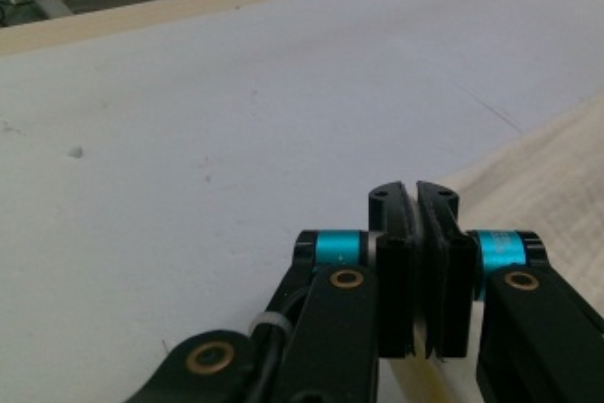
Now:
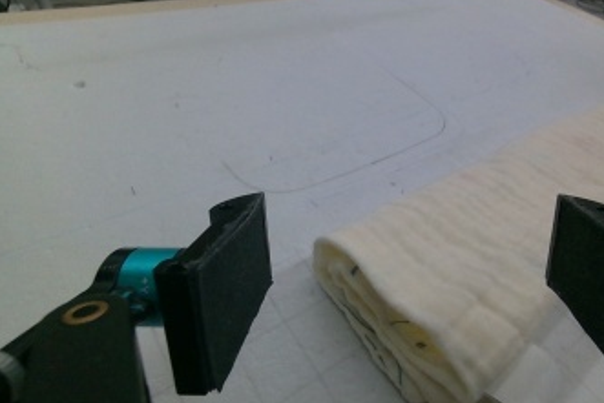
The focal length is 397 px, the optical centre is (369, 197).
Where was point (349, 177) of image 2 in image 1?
hidden
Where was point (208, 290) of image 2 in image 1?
on the gripper
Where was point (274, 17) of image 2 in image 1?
[312, 18]
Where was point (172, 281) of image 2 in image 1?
on the gripper
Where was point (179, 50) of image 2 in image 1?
[200, 81]
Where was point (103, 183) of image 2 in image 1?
[120, 337]
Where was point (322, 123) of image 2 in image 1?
hidden
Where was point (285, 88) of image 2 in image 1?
[345, 134]
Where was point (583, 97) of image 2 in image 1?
out of view
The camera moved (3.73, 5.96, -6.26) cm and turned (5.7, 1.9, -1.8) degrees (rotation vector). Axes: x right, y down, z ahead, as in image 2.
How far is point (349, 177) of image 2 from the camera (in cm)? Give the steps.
In image 1: hidden, so can't triangulate
Depth by eye ≈ 20.4 cm
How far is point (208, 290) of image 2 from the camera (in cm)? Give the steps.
In image 1: it moves with the camera, so can't triangulate
Depth by eye ≈ 6.8 cm
